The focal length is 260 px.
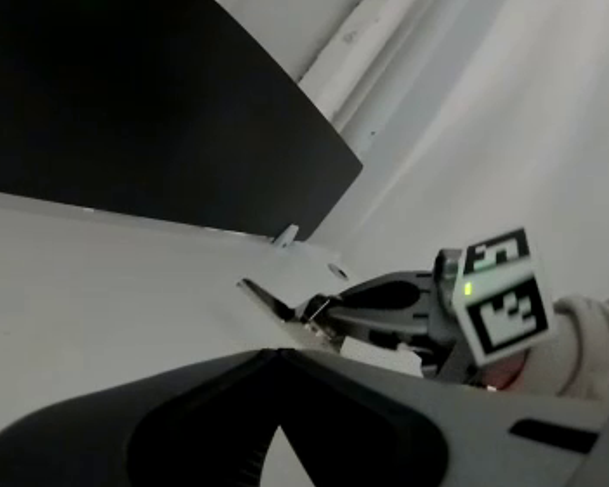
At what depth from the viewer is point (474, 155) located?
0.787 m

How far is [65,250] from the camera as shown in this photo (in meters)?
0.183

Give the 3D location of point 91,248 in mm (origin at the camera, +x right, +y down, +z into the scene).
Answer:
(-209, 7, 210)

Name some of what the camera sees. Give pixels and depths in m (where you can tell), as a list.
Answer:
- strip (269, 304): 0.265 m
- black curved panel (51, 66)

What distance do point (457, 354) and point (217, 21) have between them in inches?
14.27

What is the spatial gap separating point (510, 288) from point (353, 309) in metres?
0.136

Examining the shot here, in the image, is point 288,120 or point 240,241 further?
point 240,241

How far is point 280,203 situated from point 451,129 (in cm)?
72.6

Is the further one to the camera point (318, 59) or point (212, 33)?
point (318, 59)

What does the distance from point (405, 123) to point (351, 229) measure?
417mm

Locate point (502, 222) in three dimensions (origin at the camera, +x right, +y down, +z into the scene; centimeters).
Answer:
(64.7, -6.1, 76.0)

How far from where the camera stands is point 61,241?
7.32 inches

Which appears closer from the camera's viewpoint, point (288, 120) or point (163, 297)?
point (163, 297)

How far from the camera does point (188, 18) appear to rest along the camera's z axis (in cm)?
17.4

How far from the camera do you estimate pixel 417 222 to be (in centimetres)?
86.6

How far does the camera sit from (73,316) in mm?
150

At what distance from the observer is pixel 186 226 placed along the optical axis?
375 mm

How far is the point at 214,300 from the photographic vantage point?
0.286 m
